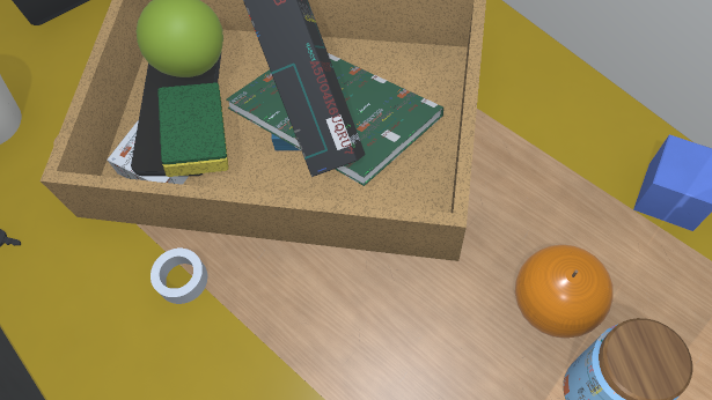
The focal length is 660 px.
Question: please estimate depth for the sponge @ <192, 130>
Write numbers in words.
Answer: six hundred six millimetres

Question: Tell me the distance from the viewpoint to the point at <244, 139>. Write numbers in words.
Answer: six hundred seventy-nine millimetres

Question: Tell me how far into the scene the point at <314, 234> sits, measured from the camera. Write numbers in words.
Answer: six hundred millimetres

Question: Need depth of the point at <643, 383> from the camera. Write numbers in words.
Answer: four hundred thirty-four millimetres

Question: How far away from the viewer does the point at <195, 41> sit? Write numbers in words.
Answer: six hundred two millimetres

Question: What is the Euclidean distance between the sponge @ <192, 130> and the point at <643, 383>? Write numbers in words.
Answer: four hundred twenty-five millimetres

